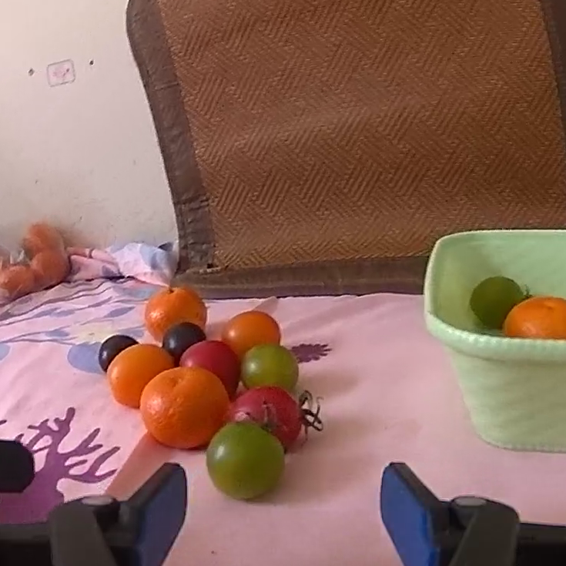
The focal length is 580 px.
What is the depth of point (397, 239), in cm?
46.8
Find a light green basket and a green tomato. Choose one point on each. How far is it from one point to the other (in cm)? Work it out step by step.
Light green basket: at (531, 392), depth ≈ 18.7 cm
Green tomato: at (245, 458), depth ≈ 19.8 cm
Difference across the image ≈ 10.2 cm
Depth difference = 19.8 − 18.7 = 1.1 cm
Distance = √(difference across the image² + depth difference²) = √(10.2² + 1.1²) = 10.3 cm
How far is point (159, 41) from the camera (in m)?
0.463
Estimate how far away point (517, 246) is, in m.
0.315
